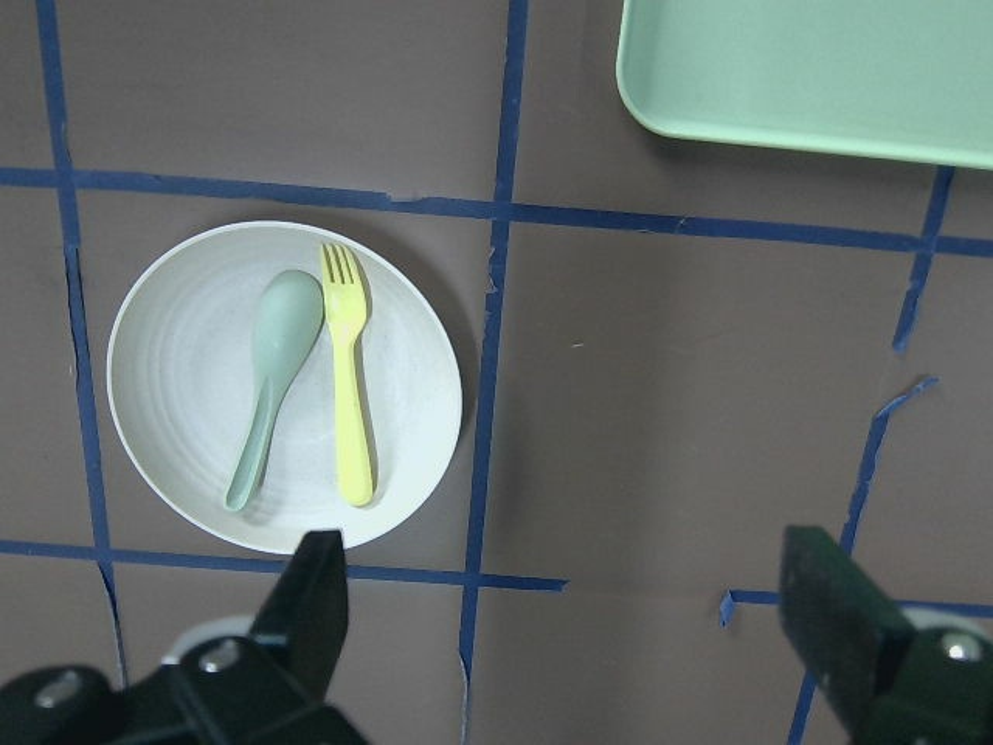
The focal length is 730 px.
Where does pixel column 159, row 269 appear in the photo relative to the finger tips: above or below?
Pixel column 159, row 269 appears above the finger tips in the photo.
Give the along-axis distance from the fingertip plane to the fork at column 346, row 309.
That'd be 25.5 centimeters.
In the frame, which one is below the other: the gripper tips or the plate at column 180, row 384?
The gripper tips appear below the plate at column 180, row 384 in the frame.
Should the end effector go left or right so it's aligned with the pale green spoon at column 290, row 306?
Going by the photo, left.
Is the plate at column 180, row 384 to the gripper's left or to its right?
Left, no doubt.
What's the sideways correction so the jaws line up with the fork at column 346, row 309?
About 10.8 centimeters left.
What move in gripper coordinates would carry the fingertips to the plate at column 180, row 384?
Shift 20.9 centimeters left, 2.4 centimeters down and 25.9 centimeters forward.
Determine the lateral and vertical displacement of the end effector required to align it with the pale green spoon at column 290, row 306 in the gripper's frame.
Move 13.9 centimeters left and 2.3 centimeters up.
